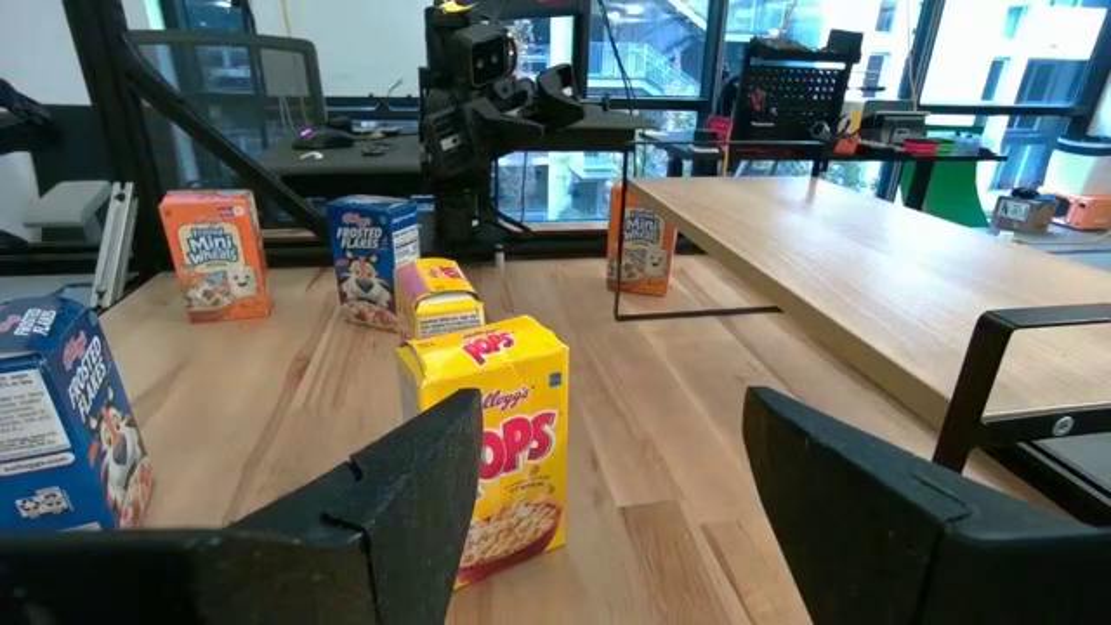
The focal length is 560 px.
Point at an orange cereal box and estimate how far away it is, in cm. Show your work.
Location: (210, 217)
Opposite edges: (205, 191), (226, 318)
Apparent size = sqrt((226 - 205)**2 + (318 - 191)**2) = 129 px
True size ~ 12.6 cm
Distance = focal length * true size / apparent size = 560 * 12.6 / 129 = 54.7 cm
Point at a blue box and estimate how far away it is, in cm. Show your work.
Location: (372, 223)
Opposite edges: (373, 197), (373, 325)
Apparent size = 325 - 197 = 128 px
True size ~ 12.8 cm
Distance = focal length * true size / apparent size = 560 * 12.8 / 128 = 56.0 cm
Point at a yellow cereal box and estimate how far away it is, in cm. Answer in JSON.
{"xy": [438, 297], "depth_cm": 31.1}
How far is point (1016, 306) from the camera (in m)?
0.261
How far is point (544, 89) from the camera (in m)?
0.558
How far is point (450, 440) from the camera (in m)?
0.085
